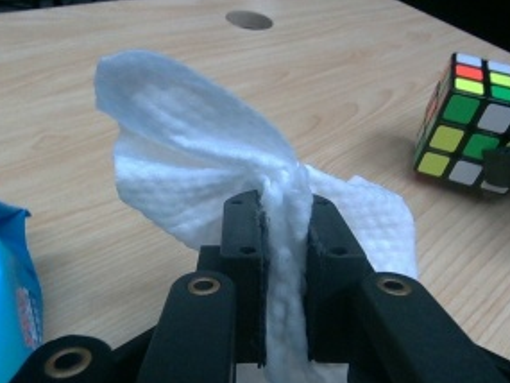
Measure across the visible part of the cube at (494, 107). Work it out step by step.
Actual span ≈ 7.5 cm
Opposite edges: (475, 186), (505, 63)
Span in pixels = √((505 − 475)² + (186 − 63)²) = 127 px
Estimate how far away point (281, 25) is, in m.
0.404
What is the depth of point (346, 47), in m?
0.389
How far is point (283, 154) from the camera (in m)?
0.120
